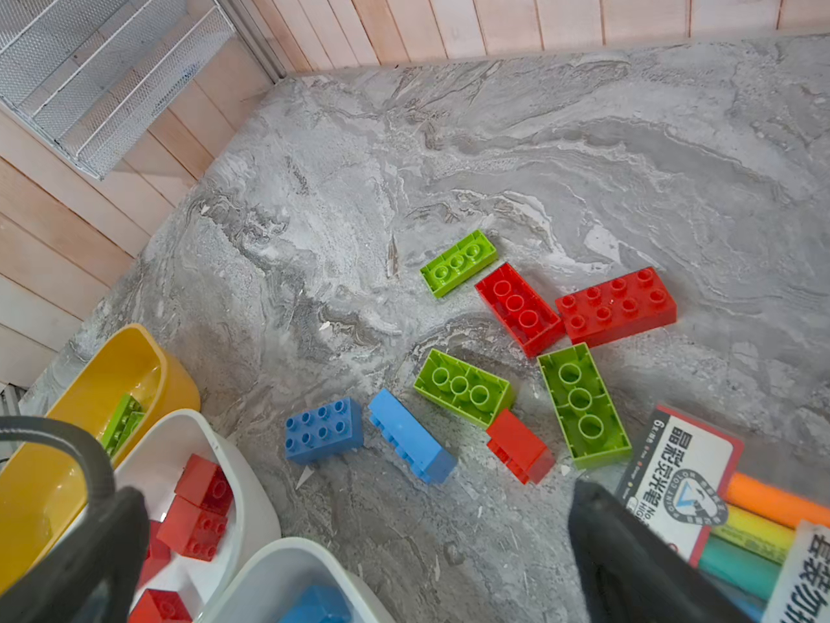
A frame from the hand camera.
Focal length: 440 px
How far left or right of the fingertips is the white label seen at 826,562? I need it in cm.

20.4 right

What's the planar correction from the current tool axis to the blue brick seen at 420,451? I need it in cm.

4.7 right / 14.9 down

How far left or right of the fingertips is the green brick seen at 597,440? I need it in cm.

14.4 right

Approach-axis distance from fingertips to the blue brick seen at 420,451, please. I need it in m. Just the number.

0.143

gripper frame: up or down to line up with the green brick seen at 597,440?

down

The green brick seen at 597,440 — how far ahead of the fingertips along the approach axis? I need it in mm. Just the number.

118

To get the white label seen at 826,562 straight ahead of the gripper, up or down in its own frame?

down

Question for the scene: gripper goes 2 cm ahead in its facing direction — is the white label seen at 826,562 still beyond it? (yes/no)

Yes

